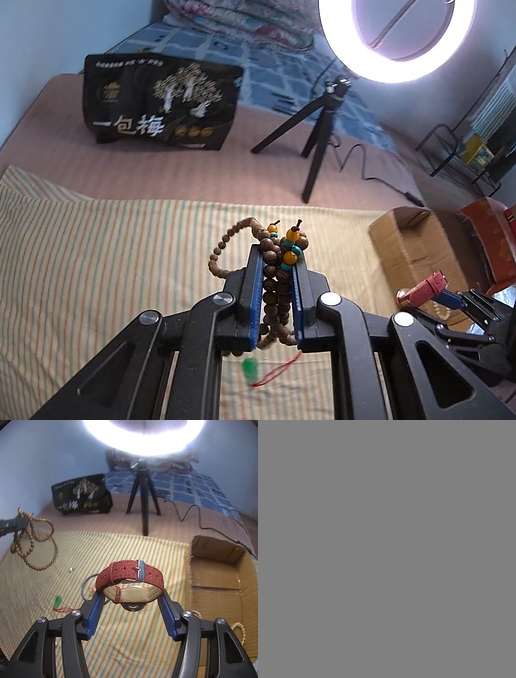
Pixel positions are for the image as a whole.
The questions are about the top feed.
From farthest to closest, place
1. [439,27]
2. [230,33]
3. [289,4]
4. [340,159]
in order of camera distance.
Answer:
[230,33]
[289,4]
[340,159]
[439,27]

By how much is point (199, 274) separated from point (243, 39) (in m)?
1.00

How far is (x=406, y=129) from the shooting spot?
1820 millimetres

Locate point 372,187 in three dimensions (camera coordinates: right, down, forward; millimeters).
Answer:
(260, -48, 497)

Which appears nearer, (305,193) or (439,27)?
(439,27)

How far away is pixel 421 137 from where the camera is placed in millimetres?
1883

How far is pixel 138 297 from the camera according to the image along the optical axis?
0.730 feet

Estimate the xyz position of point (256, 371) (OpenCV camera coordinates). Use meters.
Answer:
(-0.005, 0.175, 0.218)

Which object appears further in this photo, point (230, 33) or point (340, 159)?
point (230, 33)

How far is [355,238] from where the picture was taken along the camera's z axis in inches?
14.94

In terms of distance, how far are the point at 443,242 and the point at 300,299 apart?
0.48 meters

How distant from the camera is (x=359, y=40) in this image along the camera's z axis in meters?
0.21

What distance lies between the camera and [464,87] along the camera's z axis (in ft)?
4.40

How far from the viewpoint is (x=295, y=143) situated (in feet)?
1.60

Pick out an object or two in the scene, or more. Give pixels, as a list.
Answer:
- wooden bead strand [273, 289]

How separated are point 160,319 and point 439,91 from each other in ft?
7.74

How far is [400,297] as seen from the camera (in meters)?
0.21

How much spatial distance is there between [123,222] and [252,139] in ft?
0.94
